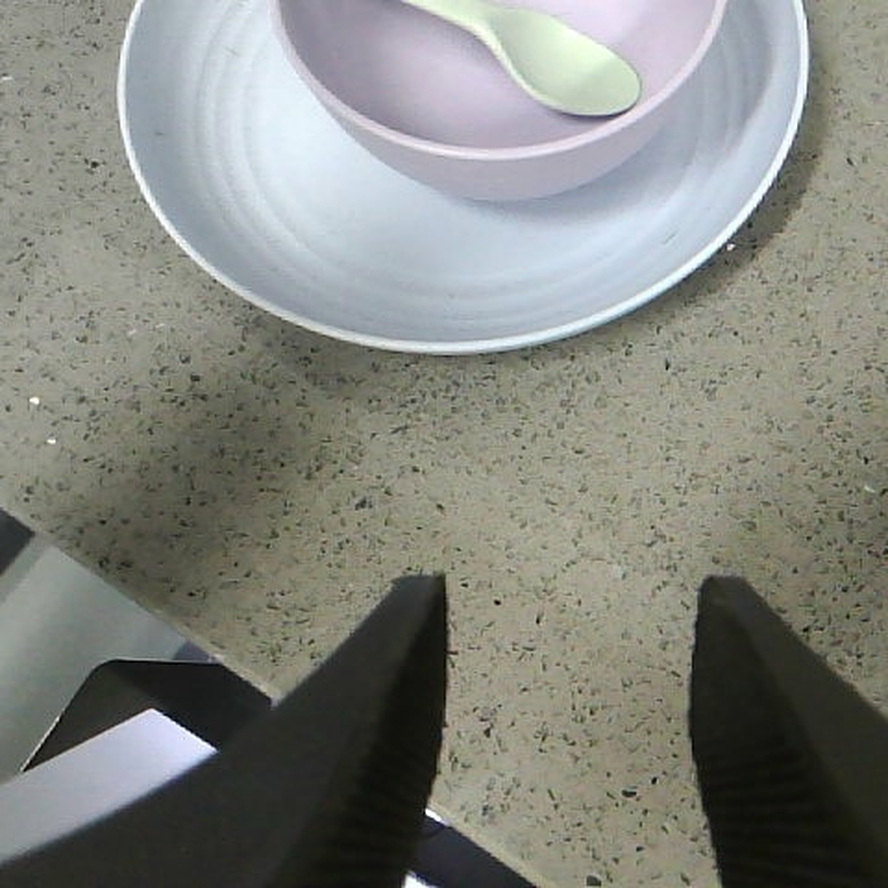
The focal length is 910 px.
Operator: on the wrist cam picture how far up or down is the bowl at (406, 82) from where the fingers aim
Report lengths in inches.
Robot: up by 2.6 inches
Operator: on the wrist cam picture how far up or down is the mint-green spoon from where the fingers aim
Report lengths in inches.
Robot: up by 2.7 inches
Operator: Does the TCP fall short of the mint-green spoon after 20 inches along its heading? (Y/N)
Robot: N
